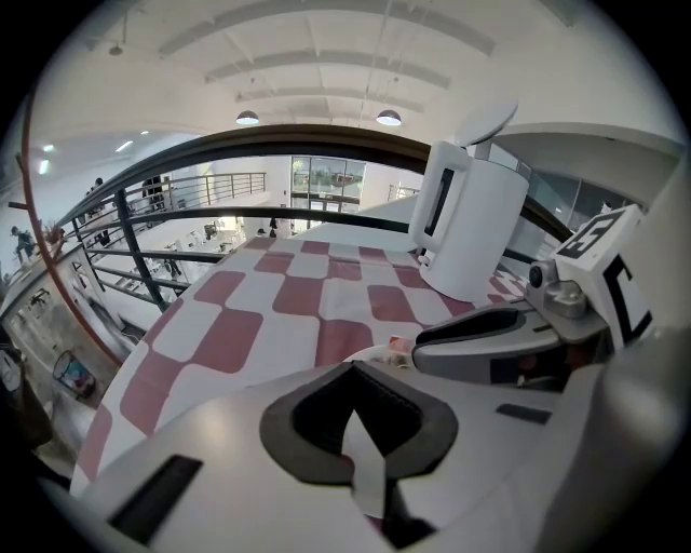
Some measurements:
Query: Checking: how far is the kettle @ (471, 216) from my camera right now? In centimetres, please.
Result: About 21.5 cm.
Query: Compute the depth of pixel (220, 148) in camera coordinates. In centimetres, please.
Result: Estimated at 30.1 cm.
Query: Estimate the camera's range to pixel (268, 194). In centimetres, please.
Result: That's 629.6 cm.
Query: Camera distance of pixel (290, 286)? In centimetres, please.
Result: About 24.8 cm from the camera.
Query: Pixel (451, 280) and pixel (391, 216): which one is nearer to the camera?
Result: Pixel (451, 280), it seems.
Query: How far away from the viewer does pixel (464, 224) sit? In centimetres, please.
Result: Looks like 22.6 cm.
